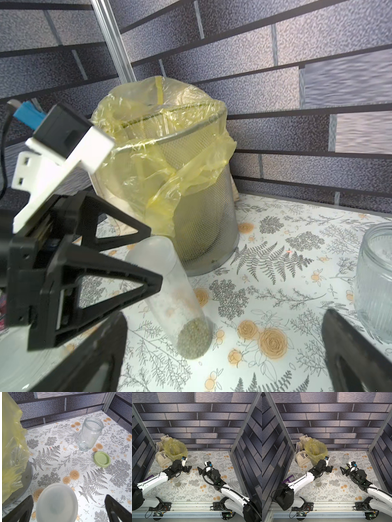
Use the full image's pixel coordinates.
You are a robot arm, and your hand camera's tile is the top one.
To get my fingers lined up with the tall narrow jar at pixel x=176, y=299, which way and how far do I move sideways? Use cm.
Left by 5.4 centimetres.
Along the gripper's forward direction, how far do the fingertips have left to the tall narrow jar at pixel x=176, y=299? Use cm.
11.6 centimetres.
